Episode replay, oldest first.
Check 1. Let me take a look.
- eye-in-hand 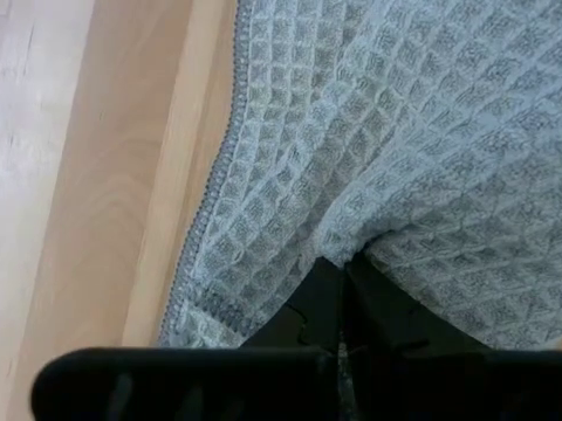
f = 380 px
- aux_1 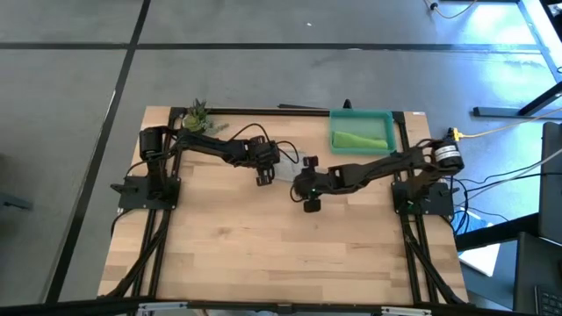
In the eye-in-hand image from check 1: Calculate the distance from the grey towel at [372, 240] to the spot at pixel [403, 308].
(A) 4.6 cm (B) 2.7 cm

B

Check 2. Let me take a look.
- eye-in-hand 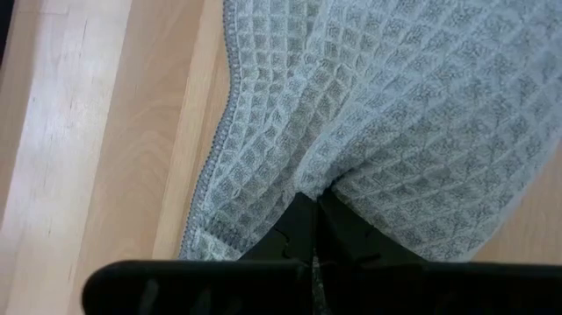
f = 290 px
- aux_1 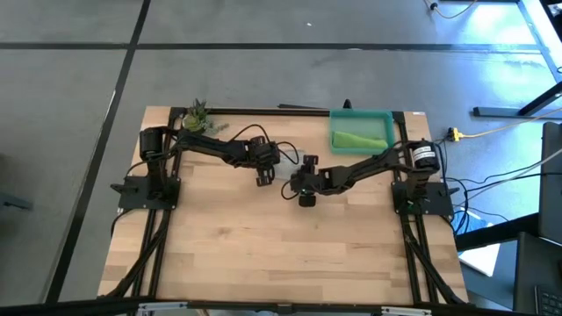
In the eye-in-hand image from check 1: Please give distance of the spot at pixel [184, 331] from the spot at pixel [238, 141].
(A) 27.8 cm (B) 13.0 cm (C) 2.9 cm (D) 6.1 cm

D

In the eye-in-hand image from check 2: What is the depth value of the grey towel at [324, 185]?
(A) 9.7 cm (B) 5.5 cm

A

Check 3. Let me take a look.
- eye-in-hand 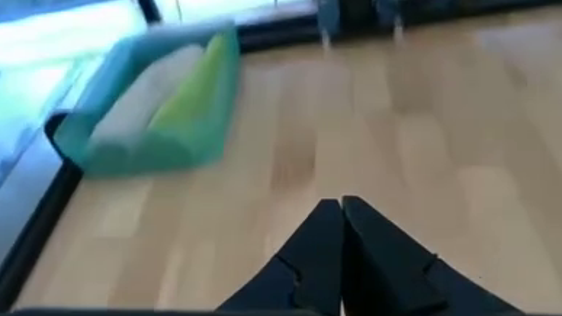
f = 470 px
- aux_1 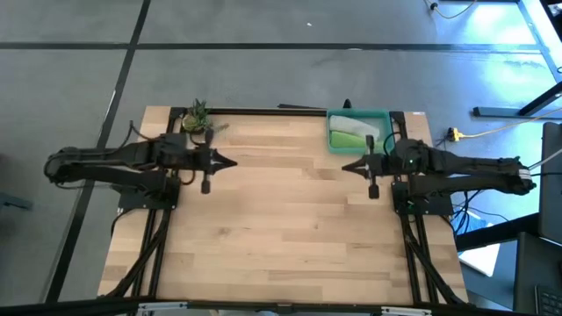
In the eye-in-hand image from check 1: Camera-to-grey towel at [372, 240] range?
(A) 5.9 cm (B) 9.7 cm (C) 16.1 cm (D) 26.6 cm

B

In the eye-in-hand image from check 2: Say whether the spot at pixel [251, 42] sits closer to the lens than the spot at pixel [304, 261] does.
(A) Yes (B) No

B

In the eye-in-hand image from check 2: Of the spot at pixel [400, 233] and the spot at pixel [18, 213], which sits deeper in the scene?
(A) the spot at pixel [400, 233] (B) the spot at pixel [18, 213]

B

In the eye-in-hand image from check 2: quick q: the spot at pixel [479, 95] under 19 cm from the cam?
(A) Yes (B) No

A

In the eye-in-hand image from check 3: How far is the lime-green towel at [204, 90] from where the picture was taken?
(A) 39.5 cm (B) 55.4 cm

B

